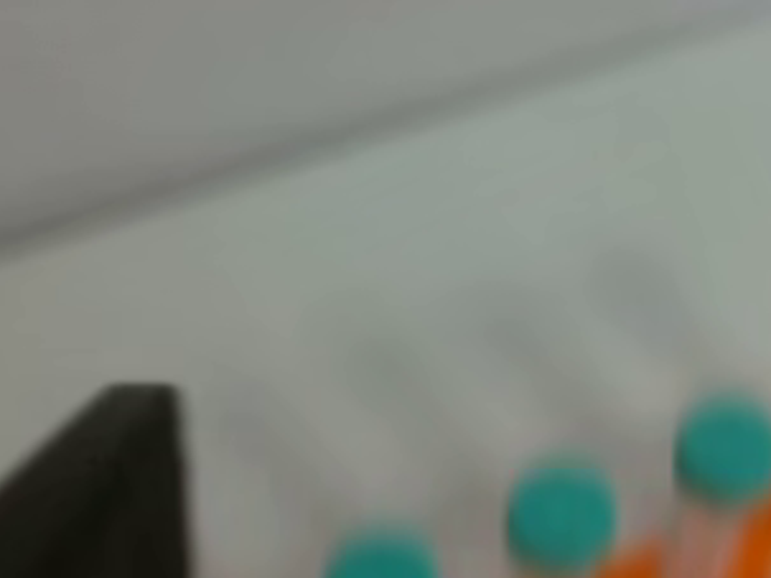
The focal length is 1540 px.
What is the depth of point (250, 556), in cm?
39.4
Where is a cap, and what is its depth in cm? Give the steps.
Position in the image: (563, 507)
Opposite edges: (561, 462), (561, 574)
Apparent size = 574 - 462 = 112 px
Actual size ≈ 2.0 cm
Distance = focal length * actual size / apparent size = 1540 * 2.0 / 112 = 27.5 cm
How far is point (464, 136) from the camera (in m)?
0.498
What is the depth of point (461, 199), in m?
0.479
